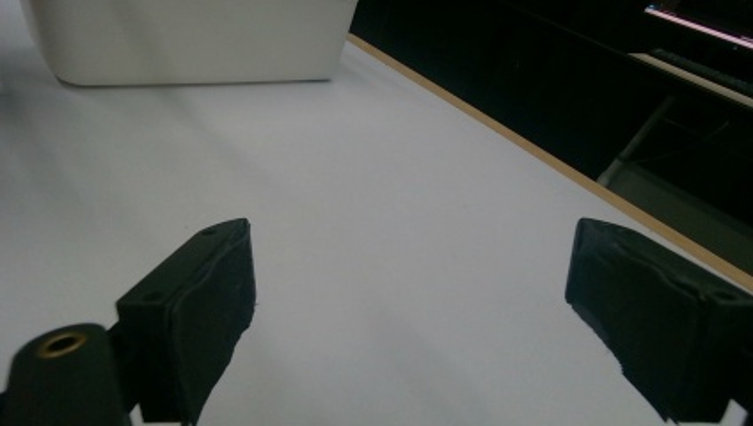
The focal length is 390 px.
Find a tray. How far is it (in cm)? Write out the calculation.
Location: (187, 41)
Edge pixels: (38, 43), (343, 43)
Apparent span = 343 - 38 = 305 px
True span ≈ 25.8 cm
Distance = focal length · true span / apparent span = 390 · 25.8 / 305 = 33.0 cm
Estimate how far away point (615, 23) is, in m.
1.44
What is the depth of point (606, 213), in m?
0.40
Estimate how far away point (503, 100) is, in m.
1.63
